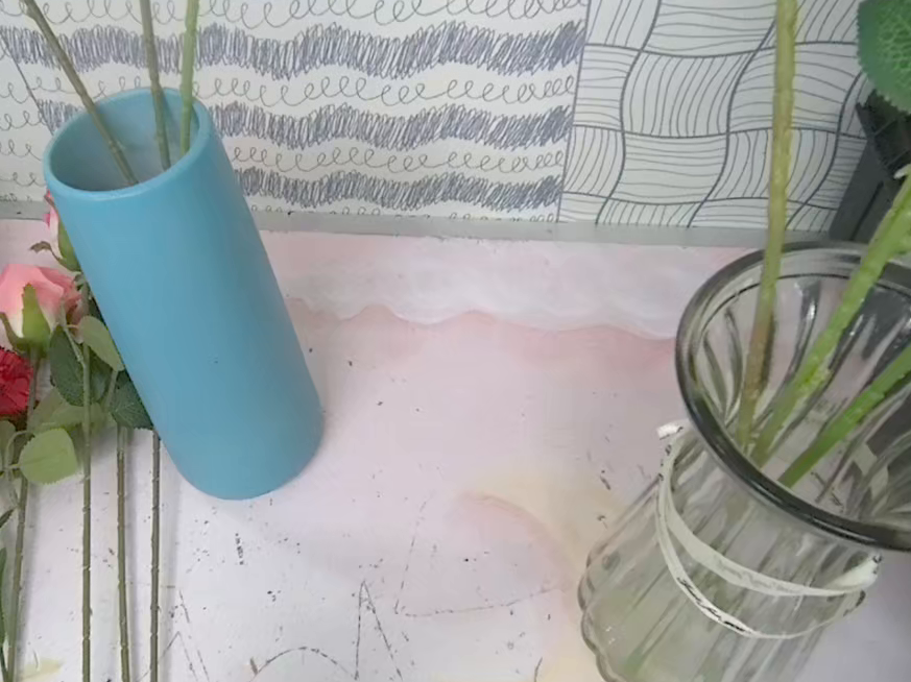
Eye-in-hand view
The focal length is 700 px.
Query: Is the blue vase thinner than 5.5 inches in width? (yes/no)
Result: Yes
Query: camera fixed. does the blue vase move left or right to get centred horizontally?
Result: Right
